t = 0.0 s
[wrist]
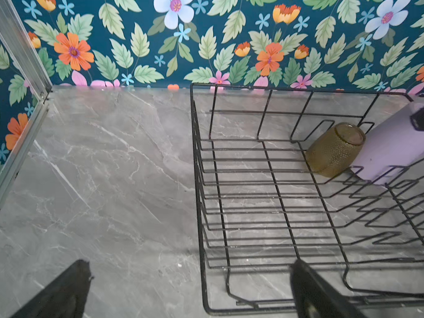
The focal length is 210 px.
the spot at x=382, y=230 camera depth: 407 millimeters.
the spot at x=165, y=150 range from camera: 430 millimeters.
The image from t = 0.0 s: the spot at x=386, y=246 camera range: 391 millimeters.
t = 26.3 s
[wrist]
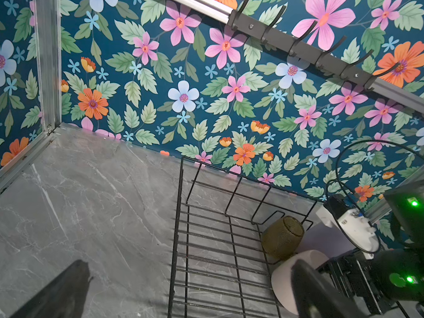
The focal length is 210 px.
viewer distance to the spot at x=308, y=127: 674 millimeters.
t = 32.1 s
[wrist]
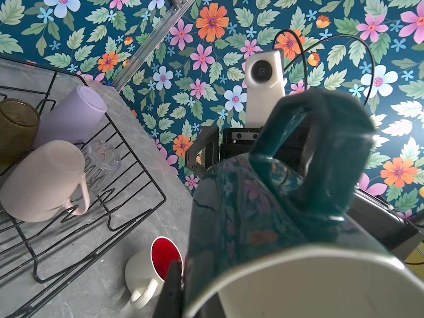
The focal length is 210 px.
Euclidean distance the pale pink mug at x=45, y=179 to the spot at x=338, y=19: 847 millimeters.
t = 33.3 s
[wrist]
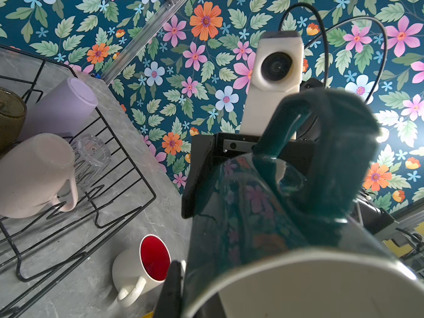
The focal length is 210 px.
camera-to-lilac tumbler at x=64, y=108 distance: 317 millimeters.
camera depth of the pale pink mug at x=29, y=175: 235 millimeters.
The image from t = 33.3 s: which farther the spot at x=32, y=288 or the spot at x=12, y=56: The spot at x=12, y=56.
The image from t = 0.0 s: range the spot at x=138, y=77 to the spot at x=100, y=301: 477 millimeters.
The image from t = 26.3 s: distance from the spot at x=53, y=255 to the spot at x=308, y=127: 709 millimeters.
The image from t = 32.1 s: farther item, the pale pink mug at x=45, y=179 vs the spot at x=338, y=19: The spot at x=338, y=19.
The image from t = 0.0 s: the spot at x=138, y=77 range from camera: 538 millimeters.
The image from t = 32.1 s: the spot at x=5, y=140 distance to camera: 263 millimeters.
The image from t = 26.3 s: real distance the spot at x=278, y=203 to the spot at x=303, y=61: 407 millimeters.
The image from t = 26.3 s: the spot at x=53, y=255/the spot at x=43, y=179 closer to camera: The spot at x=53, y=255.
